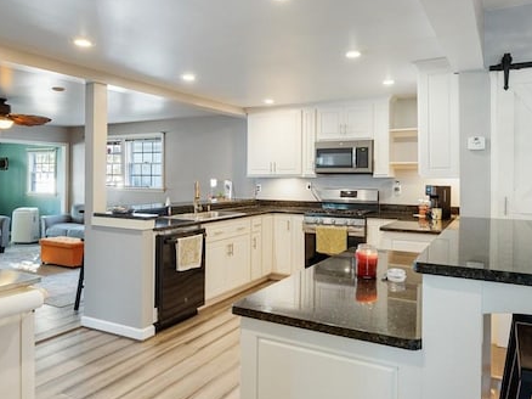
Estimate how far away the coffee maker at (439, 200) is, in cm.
437.9
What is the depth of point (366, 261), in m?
1.86
